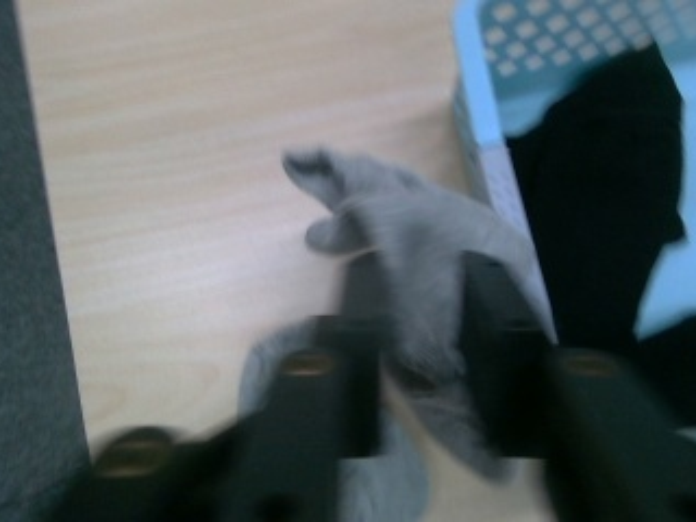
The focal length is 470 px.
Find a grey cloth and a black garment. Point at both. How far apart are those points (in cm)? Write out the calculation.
Grey cloth: at (383, 479), depth ≈ 23.4 cm
Black garment: at (599, 159), depth ≈ 24.3 cm
Gap in the image plane ≈ 19.6 cm
Depth gap = 24.3 − 23.4 = 0.9 cm
Distance = √(gap in the image plane² + depth gap²) = √(19.6² + 0.9²) = 19.6 cm
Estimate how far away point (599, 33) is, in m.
0.232
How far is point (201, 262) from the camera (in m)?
0.250
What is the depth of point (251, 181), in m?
0.256
